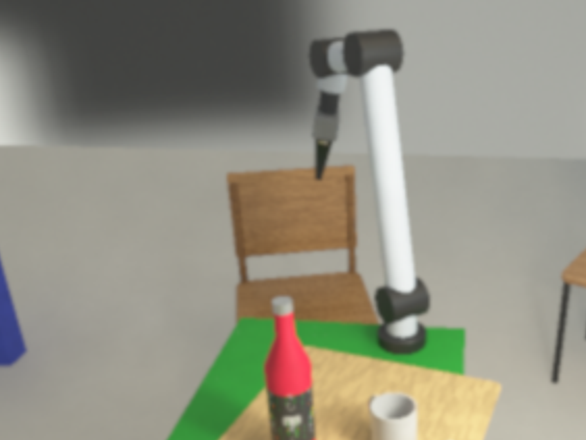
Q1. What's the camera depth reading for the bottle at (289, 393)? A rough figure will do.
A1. approx. 1082 mm

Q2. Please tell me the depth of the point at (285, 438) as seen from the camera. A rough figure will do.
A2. approx. 1116 mm

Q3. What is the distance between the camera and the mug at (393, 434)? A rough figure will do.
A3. approx. 1105 mm

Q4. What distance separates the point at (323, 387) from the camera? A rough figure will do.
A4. approx. 1353 mm

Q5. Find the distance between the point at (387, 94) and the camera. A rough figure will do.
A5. approx. 1354 mm

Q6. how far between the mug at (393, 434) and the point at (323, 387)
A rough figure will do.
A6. approx. 271 mm

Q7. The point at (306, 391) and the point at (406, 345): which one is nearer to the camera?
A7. the point at (306, 391)

